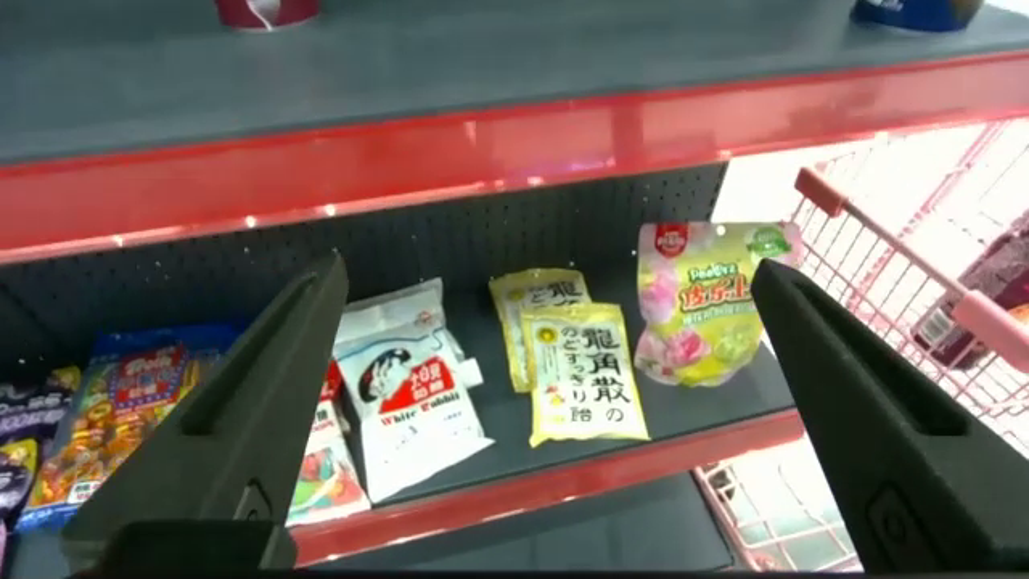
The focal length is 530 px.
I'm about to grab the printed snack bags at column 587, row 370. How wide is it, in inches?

4.9 in

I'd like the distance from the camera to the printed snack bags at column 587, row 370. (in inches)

24.4 in

